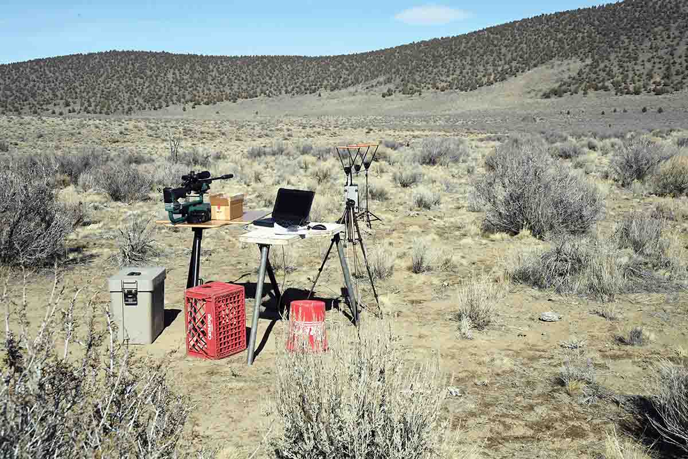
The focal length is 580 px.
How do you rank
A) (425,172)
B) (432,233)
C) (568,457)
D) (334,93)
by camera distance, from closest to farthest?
(568,457)
(432,233)
(425,172)
(334,93)

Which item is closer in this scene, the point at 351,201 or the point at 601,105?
the point at 351,201

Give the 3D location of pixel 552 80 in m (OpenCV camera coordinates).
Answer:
(22.95, -16.38, 64.06)

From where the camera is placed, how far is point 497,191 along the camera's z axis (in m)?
11.3

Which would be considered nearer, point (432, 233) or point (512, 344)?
point (512, 344)

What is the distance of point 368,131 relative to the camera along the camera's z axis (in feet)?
128

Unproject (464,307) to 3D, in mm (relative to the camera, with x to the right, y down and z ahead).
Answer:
(1283, 830, 6215)

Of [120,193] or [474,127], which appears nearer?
[120,193]

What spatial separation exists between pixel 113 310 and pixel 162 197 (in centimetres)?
977

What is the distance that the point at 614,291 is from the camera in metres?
6.95

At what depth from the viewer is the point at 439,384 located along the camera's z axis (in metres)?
4.61

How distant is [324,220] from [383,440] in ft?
30.8

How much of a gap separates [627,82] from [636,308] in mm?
59756

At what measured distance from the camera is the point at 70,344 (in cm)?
544

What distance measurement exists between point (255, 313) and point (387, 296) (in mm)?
2545

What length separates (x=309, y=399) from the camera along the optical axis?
3.04 meters

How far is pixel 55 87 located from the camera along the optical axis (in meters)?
75.8

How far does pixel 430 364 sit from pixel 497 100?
6124 centimetres

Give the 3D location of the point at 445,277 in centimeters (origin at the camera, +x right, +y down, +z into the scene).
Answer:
(140, 67, 806)

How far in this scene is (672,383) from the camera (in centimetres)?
404

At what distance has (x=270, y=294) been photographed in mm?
7430

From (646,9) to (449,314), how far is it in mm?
79691

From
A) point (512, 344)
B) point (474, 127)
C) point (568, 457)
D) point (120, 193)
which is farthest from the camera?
point (474, 127)
